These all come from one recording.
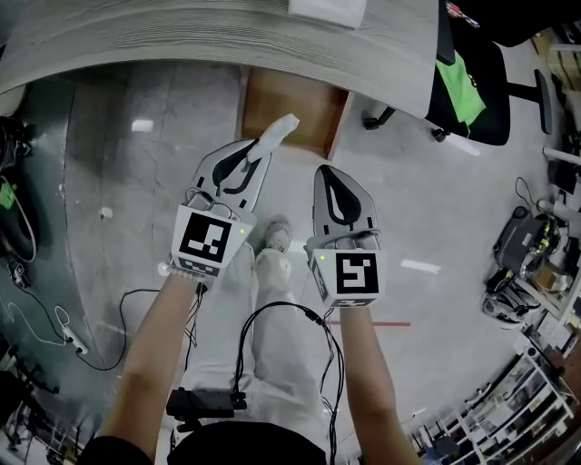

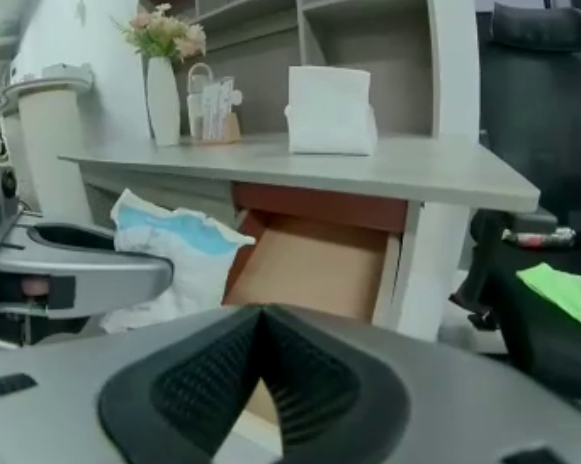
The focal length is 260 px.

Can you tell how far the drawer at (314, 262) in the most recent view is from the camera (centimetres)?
Somewhere near 32 cm.
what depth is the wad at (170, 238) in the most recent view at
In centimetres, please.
About 15 cm.
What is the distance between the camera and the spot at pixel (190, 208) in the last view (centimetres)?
It's roughly 37 cm from the lens.
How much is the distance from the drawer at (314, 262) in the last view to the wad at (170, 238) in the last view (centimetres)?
Around 20 cm.
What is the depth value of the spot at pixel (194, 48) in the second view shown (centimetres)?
44 cm, roughly.
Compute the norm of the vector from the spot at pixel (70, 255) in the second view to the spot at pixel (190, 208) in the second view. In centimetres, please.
I'd say 26 cm.
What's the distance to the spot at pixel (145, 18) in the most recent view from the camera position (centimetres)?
Estimated at 37 cm.
